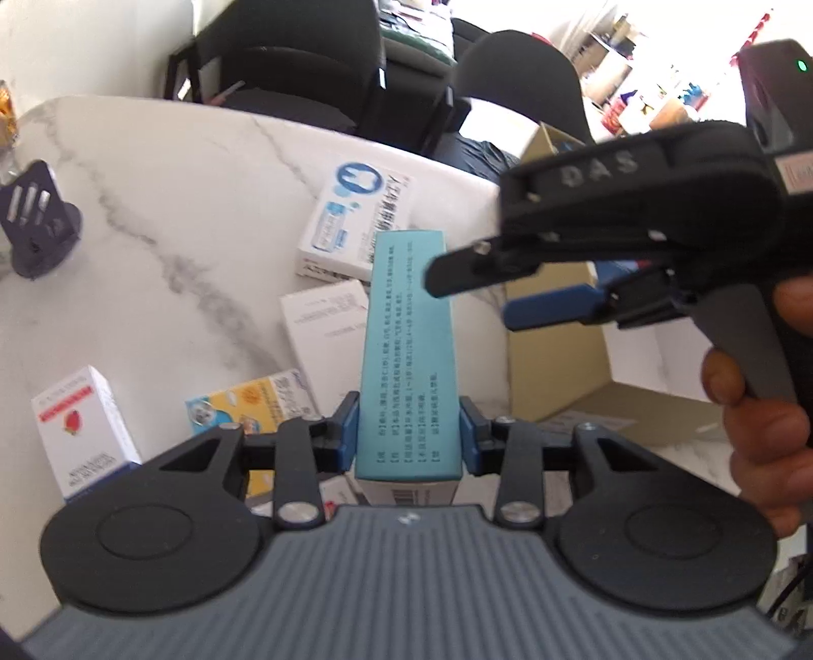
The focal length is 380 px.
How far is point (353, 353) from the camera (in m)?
0.250
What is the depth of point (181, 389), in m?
0.225
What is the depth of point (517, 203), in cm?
9.9
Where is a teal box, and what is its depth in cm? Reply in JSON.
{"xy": [410, 406], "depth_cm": 13.9}
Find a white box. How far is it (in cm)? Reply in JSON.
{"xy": [325, 319], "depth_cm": 25.5}
